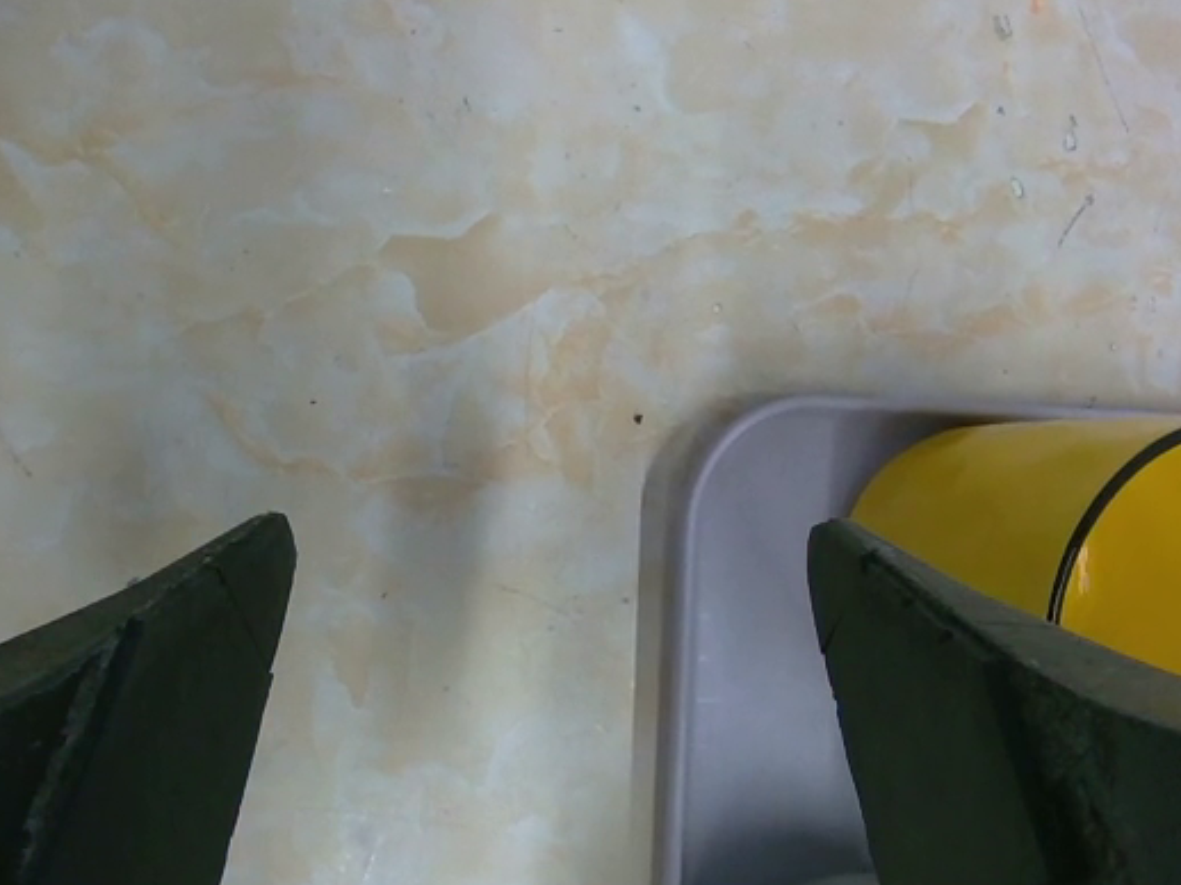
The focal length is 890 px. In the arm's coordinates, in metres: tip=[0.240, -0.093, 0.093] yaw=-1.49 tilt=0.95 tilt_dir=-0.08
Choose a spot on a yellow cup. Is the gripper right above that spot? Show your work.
Yellow cup: at (1027, 507)
Spot straight below the gripper: (486, 521)
Offset right in the image ≈ 0.104 m
Offset up in the image ≈ 0.005 m
Image right, in the arm's axes = (cos(yaw), sin(yaw)) = (cos(-1.49), sin(-1.49)) = (0.081, -0.997)
Image up, in the arm's axes = (-sin(yaw), cos(yaw)) = (0.997, 0.081)
Move = offset right × image right + offset up × image up = 0.104 × (0.081, -0.997) + 0.005 × (0.997, 0.081) = (0.013, -0.103) m
Goal = tip + move = (0.240, -0.093) + (0.013, -0.103) = (0.253, -0.196) m
Length of the move = √(0.013² + (-0.103)²) = 0.104 m
Lined up (within 0.02 m)? 0.104 ≥ 0.02, so no
